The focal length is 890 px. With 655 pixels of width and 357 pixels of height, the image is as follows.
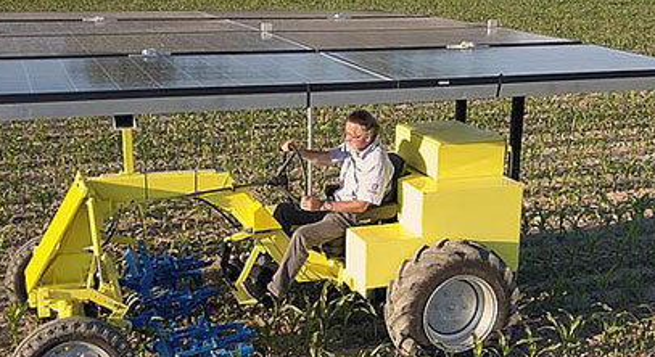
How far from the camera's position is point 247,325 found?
6.12 meters

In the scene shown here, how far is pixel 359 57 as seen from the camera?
232 inches

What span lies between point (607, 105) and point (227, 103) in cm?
917

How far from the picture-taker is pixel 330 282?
627 cm

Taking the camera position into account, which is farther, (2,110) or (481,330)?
(481,330)

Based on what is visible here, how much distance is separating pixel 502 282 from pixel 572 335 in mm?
606

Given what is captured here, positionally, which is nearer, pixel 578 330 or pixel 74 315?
pixel 74 315

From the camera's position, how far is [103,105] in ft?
14.2

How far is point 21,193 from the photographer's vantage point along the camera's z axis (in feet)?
28.5

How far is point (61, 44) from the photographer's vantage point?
6211 mm

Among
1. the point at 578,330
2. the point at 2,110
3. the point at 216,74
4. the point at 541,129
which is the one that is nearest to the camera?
the point at 2,110

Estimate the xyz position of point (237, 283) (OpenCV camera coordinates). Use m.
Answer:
(-0.58, 0.68, 5.89)

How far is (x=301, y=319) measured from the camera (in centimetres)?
608

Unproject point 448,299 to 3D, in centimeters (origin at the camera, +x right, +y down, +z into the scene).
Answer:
(76, 76, 563)

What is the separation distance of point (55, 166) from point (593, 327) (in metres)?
5.98

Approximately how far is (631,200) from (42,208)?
5537 millimetres

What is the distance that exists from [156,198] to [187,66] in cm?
82

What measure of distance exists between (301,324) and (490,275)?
4.52 ft

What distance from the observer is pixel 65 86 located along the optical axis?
448cm

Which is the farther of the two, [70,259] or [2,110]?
[70,259]

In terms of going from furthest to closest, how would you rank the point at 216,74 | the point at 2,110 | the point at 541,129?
the point at 541,129, the point at 216,74, the point at 2,110

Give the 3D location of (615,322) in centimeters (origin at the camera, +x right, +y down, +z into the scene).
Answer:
(191, 95, 586)

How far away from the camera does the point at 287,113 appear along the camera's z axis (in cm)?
1202
